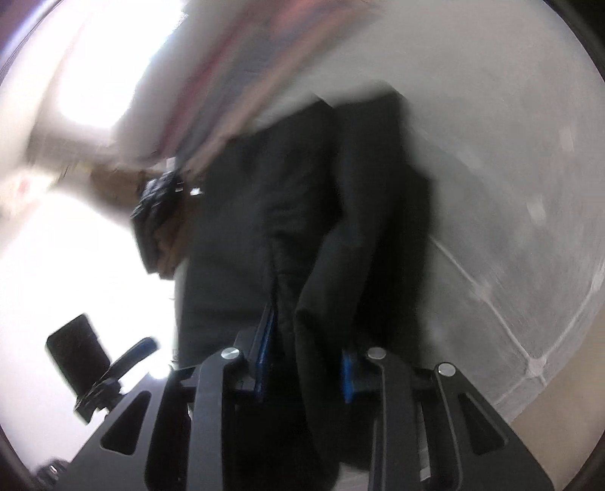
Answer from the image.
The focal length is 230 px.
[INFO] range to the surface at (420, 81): 6.2 inches
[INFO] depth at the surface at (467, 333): 3.7 inches
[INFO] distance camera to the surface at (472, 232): 4.3 inches
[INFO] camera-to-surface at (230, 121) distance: 22.9 inches
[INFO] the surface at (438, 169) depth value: 5.3 inches
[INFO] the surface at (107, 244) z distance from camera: 57.7 inches
